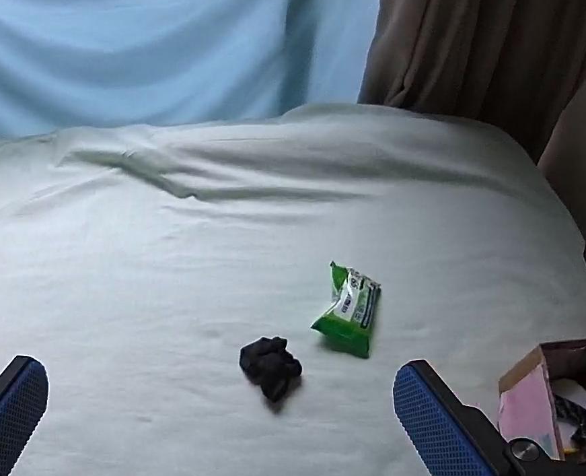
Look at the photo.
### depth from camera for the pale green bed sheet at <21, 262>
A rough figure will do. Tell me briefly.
The pale green bed sheet at <21, 262> sits 49 cm from the camera.

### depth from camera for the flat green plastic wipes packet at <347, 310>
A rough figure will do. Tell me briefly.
The flat green plastic wipes packet at <347, 310> sits 47 cm from the camera.

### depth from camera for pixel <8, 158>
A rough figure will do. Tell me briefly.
Pixel <8, 158> sits 60 cm from the camera.

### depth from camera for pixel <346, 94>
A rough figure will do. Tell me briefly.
Pixel <346, 94> sits 86 cm from the camera.

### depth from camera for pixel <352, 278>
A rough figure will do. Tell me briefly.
Pixel <352, 278> sits 50 cm from the camera.

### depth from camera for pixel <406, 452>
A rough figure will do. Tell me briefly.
Pixel <406, 452> sits 40 cm from the camera.

